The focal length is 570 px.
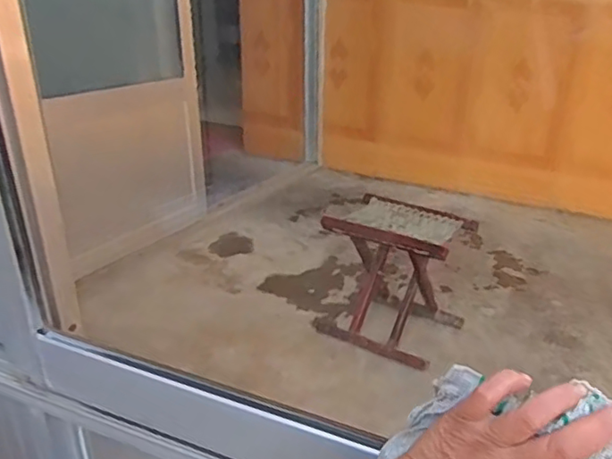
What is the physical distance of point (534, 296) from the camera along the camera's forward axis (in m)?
1.56

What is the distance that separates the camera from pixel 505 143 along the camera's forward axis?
2.31 meters

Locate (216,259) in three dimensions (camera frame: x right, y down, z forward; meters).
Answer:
(-0.256, 0.099, 1.797)

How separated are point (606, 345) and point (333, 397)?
729 millimetres

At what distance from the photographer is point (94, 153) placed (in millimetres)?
1706

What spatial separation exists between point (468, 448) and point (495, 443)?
0.066ft

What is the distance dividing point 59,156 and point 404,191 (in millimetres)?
1338

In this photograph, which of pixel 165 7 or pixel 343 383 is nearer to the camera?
pixel 343 383

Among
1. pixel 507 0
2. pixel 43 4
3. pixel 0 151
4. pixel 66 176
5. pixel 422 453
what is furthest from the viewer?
pixel 507 0

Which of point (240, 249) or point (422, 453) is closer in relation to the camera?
point (422, 453)

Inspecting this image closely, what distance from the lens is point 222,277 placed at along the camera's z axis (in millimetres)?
1699

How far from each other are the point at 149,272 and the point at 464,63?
1433mm

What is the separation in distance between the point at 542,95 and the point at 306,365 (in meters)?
1.52

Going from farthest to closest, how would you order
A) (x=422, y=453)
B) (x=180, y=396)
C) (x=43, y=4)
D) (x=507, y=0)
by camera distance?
(x=507, y=0) > (x=43, y=4) > (x=180, y=396) > (x=422, y=453)

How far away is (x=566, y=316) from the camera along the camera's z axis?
4.826 ft

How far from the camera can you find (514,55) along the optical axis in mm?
2170

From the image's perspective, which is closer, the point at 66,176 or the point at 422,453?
the point at 422,453

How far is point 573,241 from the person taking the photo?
1.90 meters

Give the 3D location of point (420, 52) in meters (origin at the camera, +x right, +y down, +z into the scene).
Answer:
(0.481, -0.712, 2.348)

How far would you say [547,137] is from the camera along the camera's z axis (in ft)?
7.27

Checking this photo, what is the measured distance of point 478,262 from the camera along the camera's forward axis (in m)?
1.73

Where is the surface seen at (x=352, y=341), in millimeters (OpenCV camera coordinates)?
(121, 279, 1383)

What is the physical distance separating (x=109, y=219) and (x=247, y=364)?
2.301 feet
